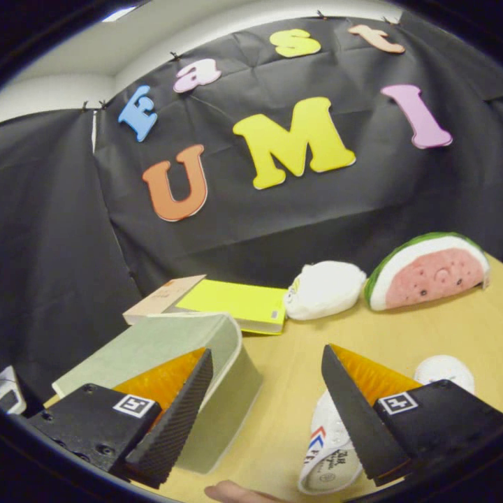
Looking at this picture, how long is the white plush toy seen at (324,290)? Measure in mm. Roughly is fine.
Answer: 186
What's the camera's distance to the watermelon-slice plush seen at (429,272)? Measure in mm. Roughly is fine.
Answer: 354
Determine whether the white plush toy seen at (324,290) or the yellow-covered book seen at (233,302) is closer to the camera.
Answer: white plush toy
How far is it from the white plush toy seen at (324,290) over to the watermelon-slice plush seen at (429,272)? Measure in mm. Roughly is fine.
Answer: 224
